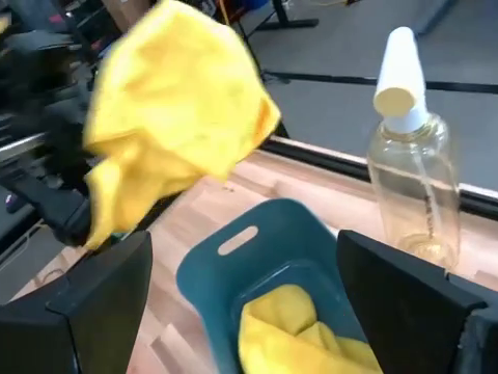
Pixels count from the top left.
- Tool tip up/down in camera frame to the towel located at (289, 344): Down.
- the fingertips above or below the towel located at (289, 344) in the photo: Above.
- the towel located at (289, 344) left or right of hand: Right.
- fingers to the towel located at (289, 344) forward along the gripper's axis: 194 millimetres.
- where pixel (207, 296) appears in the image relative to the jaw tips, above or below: Below.
